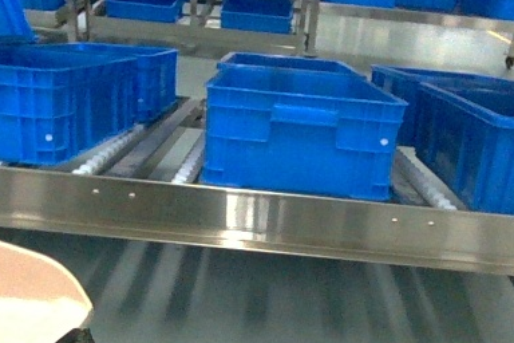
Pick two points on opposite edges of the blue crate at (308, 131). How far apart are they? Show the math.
Physical size ≈ 29.3 cm
Endpoints: (207, 122), (393, 140)
Size in pixels = √((393 − 207)² + (140 − 122)²) = 187 px
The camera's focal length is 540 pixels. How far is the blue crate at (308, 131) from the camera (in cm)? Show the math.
Depth = focal length × physical size / size in pixels = 540 × 29.3 / 187 = 84.6 cm
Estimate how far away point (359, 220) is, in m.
0.843
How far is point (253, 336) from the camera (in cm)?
115.1
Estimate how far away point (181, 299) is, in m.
1.248
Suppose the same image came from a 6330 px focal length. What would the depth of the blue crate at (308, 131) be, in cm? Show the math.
Depth = focal length × physical size / size in pixels = 6330 × 29.3 / 187 = 991.8 cm
